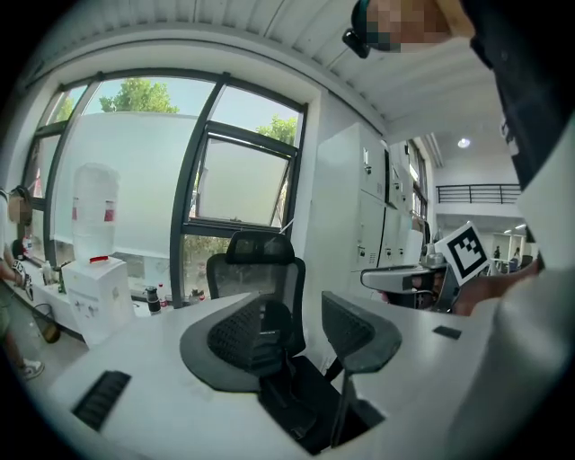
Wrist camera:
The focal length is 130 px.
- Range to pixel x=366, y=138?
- Looks like 0.673 m.
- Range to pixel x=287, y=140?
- Looks like 1.246 m.
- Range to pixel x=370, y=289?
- Looks like 0.792 m.
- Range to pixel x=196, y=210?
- Looks like 1.023 m.
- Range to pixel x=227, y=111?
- Looks like 0.952 m.
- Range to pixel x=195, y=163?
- Looks like 0.852 m.
